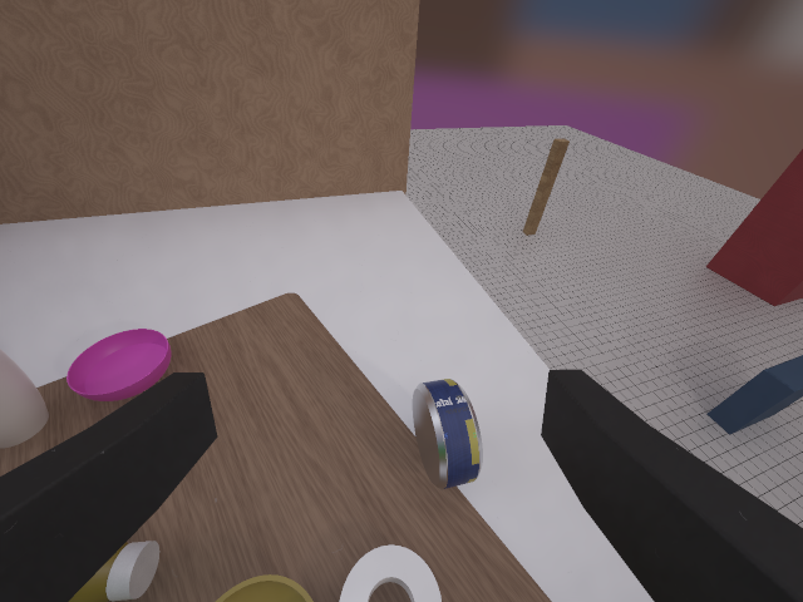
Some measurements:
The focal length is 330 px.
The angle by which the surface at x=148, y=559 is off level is 90 deg.
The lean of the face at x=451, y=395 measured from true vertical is 79 deg.
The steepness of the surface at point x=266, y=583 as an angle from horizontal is 67 deg.
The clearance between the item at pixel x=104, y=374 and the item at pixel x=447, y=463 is 26.4 centimeters.
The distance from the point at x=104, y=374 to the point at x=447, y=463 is 36.7 centimeters.
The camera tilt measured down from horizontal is 41 deg.
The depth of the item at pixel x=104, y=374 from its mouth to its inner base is 1.8 centimeters.
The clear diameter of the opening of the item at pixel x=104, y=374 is 8.4 centimeters.
